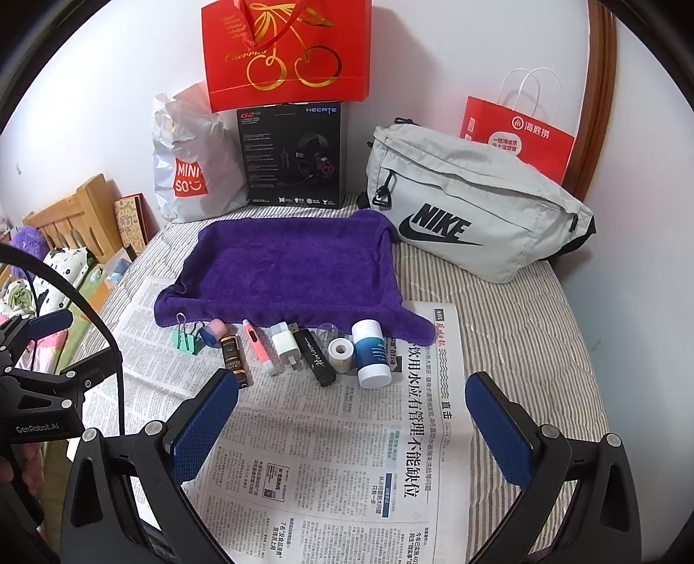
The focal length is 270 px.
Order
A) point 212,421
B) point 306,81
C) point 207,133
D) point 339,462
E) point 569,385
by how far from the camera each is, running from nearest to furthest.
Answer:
point 212,421 → point 339,462 → point 569,385 → point 306,81 → point 207,133

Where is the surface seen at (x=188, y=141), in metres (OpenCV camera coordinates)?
(-0.301, -0.282, 0.360)

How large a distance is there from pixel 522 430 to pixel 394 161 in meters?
0.435

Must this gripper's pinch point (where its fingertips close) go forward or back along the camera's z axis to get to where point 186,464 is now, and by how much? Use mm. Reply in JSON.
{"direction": "back", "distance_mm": 71}

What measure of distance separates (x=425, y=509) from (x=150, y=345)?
417 millimetres

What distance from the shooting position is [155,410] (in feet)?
0.788

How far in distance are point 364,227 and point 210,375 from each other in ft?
1.117

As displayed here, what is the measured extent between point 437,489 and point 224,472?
0.221m

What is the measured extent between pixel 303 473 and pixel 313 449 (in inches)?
1.11

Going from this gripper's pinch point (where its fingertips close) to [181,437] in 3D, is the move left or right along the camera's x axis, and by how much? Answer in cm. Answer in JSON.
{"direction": "left", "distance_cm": 5.3}

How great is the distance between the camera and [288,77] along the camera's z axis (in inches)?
13.47

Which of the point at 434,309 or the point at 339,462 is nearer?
the point at 339,462

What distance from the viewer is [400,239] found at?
1.545 feet

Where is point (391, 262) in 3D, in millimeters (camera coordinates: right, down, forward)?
(57, -48, 390)

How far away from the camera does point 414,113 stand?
0.457m

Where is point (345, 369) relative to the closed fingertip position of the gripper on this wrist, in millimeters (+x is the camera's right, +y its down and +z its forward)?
(-9, 50, 174)

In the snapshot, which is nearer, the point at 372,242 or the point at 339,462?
the point at 339,462

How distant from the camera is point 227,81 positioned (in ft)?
1.127

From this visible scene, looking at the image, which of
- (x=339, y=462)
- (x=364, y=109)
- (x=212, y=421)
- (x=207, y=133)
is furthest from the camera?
(x=364, y=109)

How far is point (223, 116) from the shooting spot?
0.447 metres

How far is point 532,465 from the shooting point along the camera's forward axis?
53 mm

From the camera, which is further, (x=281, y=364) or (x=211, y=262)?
(x=211, y=262)

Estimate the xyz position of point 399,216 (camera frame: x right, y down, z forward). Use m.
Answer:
(0.079, -0.134, 0.439)

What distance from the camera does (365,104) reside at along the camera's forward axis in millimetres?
454

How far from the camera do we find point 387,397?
28.6 centimetres

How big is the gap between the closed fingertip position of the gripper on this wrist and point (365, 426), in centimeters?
16.4

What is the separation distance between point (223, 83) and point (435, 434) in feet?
2.156
